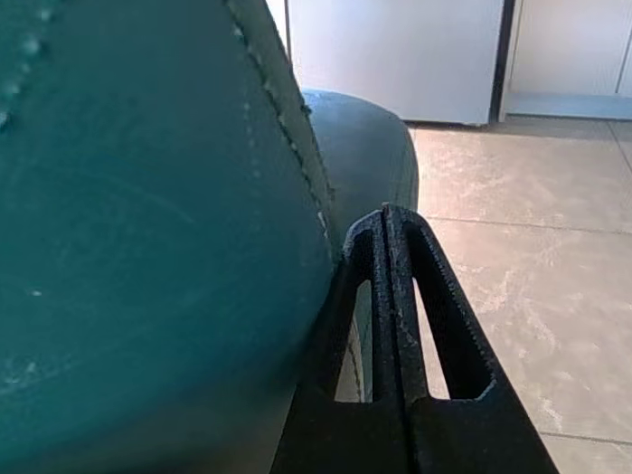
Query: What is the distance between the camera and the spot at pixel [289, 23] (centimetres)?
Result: about 179.4 cm
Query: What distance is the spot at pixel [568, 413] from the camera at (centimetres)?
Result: about 93.7 cm
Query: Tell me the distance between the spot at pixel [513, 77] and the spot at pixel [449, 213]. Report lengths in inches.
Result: about 23.7 in
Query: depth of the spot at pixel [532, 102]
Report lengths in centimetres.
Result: about 182.1 cm
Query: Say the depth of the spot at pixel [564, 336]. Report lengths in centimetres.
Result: about 108.6 cm
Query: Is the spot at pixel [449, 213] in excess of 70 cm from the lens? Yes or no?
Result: yes
